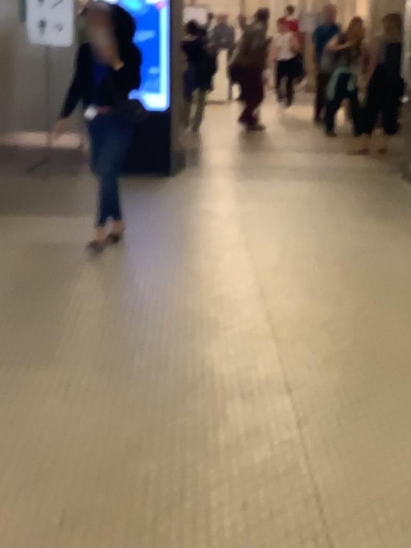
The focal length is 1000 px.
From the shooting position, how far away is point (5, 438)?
3.58m

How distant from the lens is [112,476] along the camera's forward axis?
3.30 m

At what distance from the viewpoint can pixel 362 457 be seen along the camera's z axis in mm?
3448

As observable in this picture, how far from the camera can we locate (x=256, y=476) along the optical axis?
10.8 feet

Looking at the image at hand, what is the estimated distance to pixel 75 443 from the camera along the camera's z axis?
355 centimetres

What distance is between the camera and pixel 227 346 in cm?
453
